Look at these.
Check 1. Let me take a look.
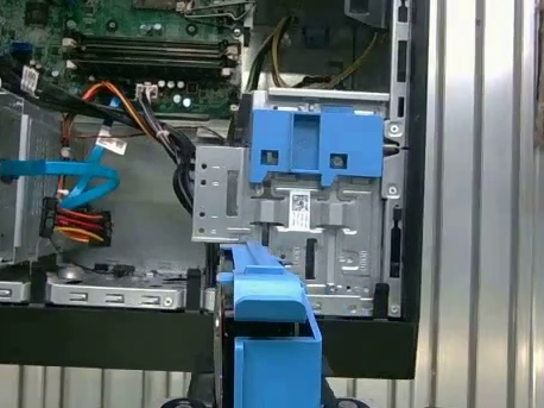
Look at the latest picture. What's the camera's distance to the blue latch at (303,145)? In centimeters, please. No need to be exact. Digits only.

30

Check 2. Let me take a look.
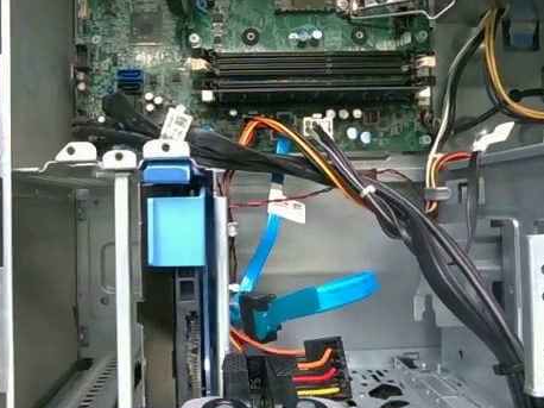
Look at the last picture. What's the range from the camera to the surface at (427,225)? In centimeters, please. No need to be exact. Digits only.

26

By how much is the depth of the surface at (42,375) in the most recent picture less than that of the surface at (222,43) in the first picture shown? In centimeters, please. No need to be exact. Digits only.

20

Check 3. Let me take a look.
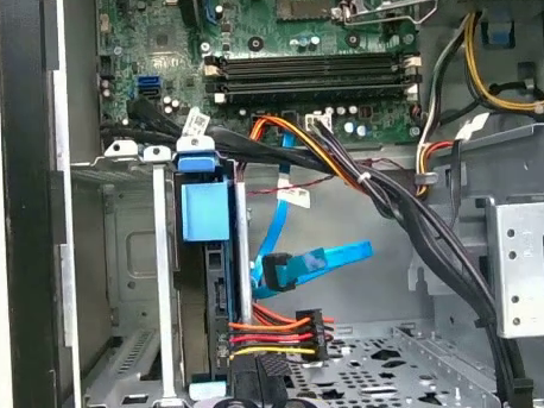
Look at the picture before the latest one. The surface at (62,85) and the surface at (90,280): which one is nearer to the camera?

surface at (62,85)

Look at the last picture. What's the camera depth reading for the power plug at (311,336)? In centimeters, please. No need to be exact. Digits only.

23

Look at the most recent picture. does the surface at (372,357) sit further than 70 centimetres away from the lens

no

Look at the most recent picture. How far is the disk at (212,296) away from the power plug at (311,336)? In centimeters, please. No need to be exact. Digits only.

5

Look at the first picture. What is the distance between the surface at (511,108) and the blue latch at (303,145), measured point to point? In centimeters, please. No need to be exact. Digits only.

30

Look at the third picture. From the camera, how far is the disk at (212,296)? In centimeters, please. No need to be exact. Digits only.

22

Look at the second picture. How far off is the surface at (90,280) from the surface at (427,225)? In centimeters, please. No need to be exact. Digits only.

22

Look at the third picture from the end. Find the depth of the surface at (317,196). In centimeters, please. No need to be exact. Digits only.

30

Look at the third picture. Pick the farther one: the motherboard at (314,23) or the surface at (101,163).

motherboard at (314,23)

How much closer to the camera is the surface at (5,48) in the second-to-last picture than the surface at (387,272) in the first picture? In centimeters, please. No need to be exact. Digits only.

14

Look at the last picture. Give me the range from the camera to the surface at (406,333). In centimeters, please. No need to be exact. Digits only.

38

